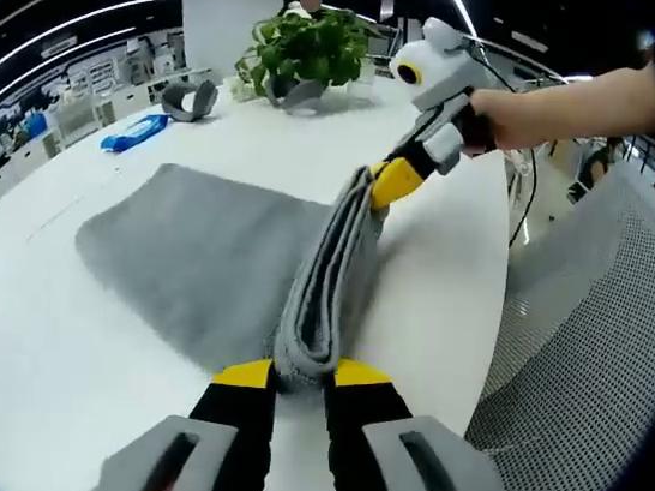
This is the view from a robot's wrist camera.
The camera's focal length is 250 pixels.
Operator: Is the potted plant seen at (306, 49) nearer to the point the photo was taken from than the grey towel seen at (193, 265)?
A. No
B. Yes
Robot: A
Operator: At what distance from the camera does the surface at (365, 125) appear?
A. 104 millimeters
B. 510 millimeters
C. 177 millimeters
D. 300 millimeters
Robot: B
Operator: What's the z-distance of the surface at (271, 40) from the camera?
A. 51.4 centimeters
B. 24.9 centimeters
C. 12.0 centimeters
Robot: A
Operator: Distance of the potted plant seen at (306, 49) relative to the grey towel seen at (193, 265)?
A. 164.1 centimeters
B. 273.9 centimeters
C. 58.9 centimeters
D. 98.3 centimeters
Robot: C
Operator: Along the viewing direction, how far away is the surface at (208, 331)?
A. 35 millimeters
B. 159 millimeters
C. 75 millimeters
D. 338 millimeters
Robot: B
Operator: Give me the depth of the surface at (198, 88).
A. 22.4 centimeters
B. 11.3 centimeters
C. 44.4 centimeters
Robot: C
